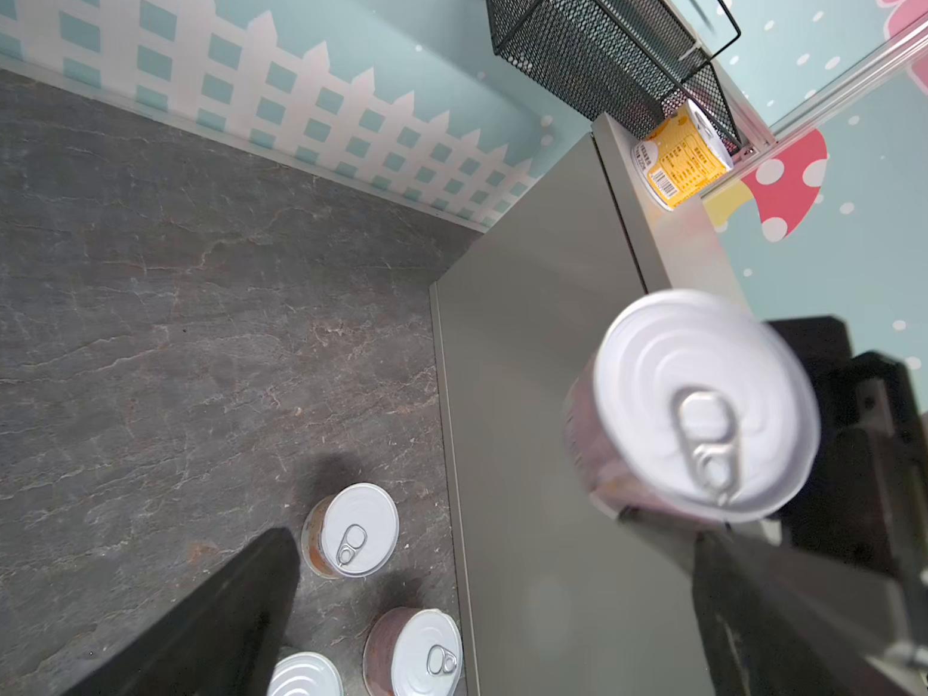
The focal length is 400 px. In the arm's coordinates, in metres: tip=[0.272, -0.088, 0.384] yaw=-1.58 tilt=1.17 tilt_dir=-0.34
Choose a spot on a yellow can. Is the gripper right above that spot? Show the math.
Yellow can: pixel (683, 160)
Spot straight below the gripper: (214, 602)
Gap right in the picture ≈ 0.216 m
Gap up in the picture ≈ 0.310 m
Picture right, in the arm's axes = (cos(yaw), sin(yaw)) = (cos(-1.58), sin(-1.58)) = (-0.009, -1.000)
Picture up, in the arm's axes = (-sin(yaw), cos(yaw)) = (1.000, -0.009)
Move = gap right × picture right + gap up × picture up = 0.216 × (-0.009, -1.000) + 0.310 × (1.000, -0.009) = (0.308, -0.219) m
New position = tip + move = (0.272, -0.088) + (0.308, -0.219) = (0.580, -0.307) m
Distance to move = √(0.308² + (-0.219)²) = 0.378 m
Lined up (within 0.02 m)? 0.378 ≥ 0.02, so no
